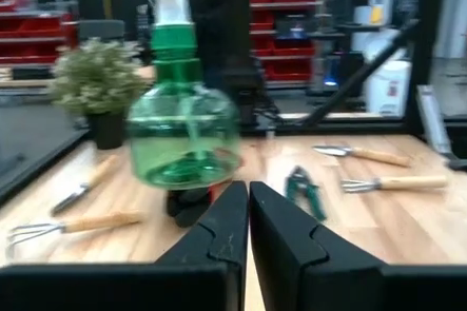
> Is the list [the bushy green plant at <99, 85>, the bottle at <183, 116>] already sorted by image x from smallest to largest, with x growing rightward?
yes
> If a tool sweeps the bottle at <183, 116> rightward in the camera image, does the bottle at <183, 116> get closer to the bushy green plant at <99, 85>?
no
